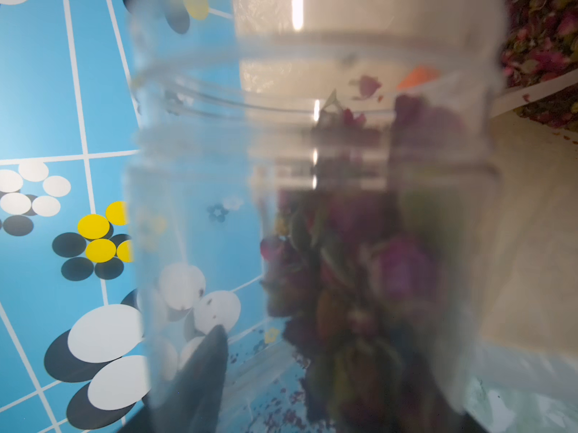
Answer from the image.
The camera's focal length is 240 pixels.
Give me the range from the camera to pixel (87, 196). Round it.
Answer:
roughly 34 cm
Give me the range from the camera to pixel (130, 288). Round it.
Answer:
roughly 41 cm
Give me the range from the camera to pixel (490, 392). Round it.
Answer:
roughly 33 cm
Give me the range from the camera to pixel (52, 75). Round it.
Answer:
roughly 28 cm
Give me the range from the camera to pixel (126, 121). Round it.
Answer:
roughly 33 cm
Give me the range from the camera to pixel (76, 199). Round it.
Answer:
roughly 33 cm
